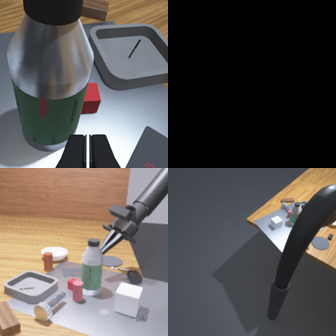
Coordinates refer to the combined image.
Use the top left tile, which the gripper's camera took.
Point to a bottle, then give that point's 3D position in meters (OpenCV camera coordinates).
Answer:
(50, 58), at (-0.018, -0.013, 0.107)

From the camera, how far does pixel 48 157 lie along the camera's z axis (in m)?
0.185

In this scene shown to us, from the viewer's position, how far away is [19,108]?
0.495 ft

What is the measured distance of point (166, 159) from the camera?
0.649ft

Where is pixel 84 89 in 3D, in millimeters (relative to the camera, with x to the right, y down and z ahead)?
(0, 4, 136)

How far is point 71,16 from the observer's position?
9.8 centimetres

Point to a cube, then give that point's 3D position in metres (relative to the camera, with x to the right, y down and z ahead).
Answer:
[91,99], at (0.008, 0.016, 0.204)

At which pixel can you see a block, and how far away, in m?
(94, 8), 0.329 m

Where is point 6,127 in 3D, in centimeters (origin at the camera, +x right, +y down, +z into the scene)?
(-7.5, 4.3, 19.7)

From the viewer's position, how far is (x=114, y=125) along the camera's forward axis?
0.215 metres

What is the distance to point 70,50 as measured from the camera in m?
0.109

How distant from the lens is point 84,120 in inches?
8.45

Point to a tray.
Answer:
(140, 59)

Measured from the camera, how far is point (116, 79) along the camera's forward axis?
236 millimetres
